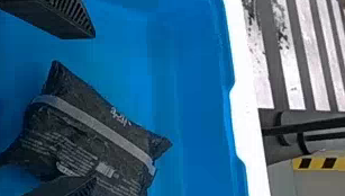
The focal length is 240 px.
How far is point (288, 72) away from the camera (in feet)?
8.070

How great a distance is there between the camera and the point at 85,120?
0.193 meters

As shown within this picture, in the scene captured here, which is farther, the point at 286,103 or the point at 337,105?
the point at 337,105

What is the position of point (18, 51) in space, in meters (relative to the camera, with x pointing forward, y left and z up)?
(0.211, 0.129, 0.039)

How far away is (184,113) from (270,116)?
192.6 cm

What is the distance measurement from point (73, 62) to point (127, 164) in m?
0.111

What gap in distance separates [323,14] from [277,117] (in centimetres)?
271.4

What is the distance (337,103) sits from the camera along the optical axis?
11.313ft

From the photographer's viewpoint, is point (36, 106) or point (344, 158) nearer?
point (36, 106)

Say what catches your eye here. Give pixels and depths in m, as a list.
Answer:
- packet (94, 145): 0.193 m

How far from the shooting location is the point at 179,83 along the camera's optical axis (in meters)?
0.305

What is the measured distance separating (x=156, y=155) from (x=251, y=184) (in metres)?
0.217

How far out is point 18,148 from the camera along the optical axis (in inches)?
6.66

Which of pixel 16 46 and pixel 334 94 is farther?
pixel 334 94

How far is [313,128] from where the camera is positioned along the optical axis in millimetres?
1306

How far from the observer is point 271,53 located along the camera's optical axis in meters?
2.290

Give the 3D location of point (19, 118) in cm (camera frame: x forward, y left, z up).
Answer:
(20.0, 12.2, -1.7)

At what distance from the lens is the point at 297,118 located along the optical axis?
2.394 meters
